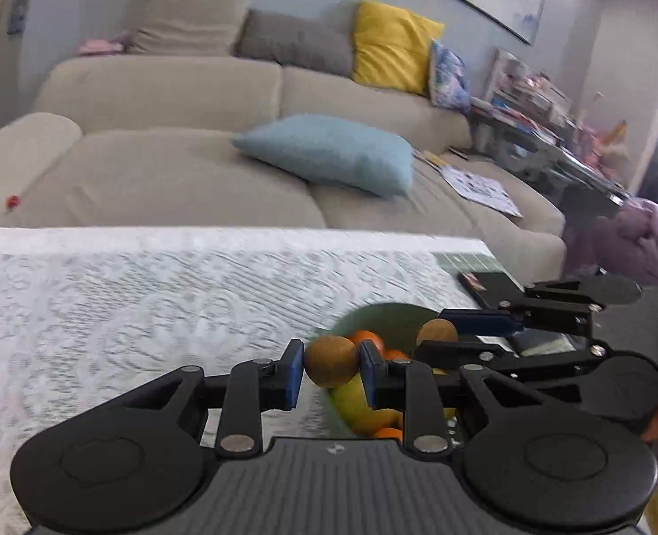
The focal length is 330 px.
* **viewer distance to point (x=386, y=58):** 117.1 cm.
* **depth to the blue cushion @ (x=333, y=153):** 73.6 cm.
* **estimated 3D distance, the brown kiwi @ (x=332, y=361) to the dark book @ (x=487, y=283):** 51.7 cm.
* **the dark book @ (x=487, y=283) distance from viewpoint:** 56.8 cm.
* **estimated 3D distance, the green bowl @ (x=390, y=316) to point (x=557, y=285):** 19.1 cm.
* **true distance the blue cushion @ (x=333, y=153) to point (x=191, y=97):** 64.3 cm.
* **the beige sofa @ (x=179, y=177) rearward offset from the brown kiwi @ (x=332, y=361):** 48.7 cm.
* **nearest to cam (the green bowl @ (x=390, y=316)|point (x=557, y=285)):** Point (x=557, y=285).
